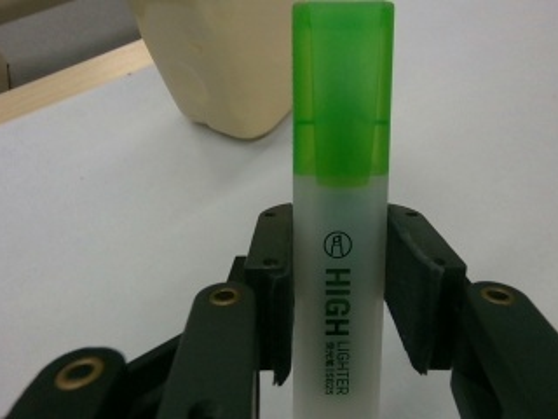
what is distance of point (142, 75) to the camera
343 millimetres
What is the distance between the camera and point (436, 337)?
73 millimetres
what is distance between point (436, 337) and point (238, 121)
201 millimetres
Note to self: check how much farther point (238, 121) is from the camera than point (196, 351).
190 millimetres
